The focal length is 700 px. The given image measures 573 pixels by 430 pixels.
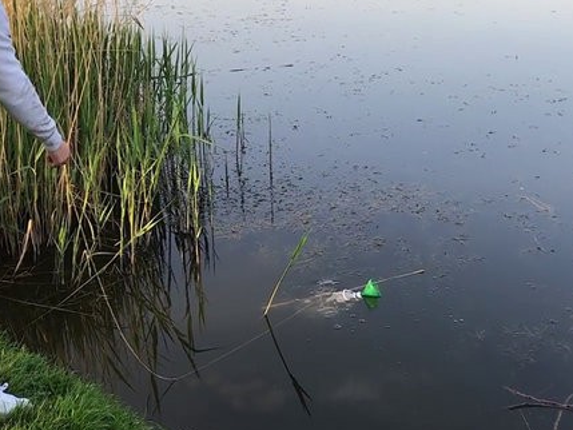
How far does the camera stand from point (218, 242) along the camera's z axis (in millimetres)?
4679

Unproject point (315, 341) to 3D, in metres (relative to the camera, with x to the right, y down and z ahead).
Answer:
(0.15, 0.66, 3.66)

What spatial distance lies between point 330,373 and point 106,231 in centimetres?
189

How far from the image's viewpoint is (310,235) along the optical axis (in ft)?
15.3

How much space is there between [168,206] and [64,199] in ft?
2.79

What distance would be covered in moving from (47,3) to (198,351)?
2.10 meters

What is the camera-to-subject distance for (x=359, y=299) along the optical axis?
394 cm

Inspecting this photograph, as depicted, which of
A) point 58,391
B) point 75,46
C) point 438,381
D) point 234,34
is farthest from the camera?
point 234,34

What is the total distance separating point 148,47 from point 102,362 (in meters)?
2.07

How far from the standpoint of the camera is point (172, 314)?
4011 mm

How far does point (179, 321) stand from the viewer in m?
3.95

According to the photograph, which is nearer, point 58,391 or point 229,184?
point 58,391

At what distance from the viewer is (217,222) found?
16.1 ft

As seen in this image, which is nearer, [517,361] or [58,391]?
[58,391]

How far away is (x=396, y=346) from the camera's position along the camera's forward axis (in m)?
3.58

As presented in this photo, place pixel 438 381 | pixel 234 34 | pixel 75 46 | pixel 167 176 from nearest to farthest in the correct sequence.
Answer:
pixel 438 381 → pixel 75 46 → pixel 167 176 → pixel 234 34

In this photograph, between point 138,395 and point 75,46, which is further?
point 75,46

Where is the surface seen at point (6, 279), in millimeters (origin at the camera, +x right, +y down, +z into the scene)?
(-1584, 368, 4106)

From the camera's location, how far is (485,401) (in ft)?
10.4

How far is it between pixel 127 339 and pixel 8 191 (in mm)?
1074

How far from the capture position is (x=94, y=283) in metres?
4.17

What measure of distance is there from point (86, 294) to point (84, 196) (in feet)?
1.87

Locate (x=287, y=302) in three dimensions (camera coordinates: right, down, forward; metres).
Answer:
(0.01, 0.49, 3.96)
